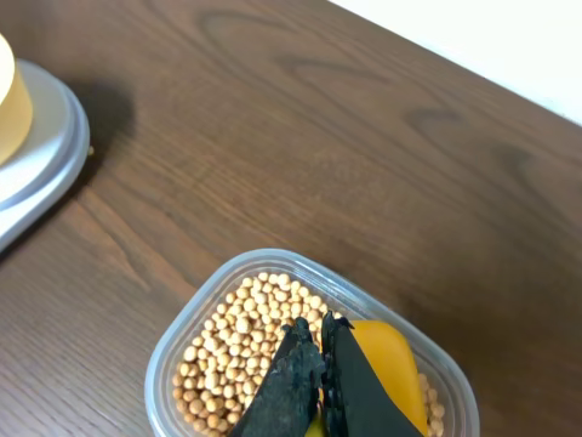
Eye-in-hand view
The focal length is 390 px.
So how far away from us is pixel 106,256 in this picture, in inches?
11.6
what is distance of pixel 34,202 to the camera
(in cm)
28.6
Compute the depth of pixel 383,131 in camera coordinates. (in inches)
14.0
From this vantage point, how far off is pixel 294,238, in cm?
30.7
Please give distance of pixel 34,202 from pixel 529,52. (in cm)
42.7
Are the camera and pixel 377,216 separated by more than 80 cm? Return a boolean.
false
